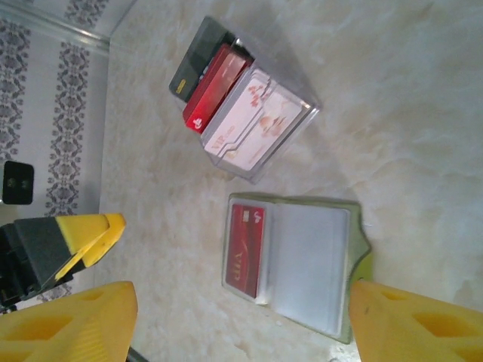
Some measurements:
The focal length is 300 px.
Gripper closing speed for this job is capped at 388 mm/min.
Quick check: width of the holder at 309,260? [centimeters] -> approx. 10.6 cm
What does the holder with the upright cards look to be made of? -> Clear plastic
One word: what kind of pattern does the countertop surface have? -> marbled
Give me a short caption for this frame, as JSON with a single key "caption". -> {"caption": "Wrist view of cards in a clear holder and a two-section tray on a pale countertop"}
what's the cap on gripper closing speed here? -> The gripper closing speed is capped at 388 mm/min.
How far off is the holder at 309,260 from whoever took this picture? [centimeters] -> approx. 24.5 cm
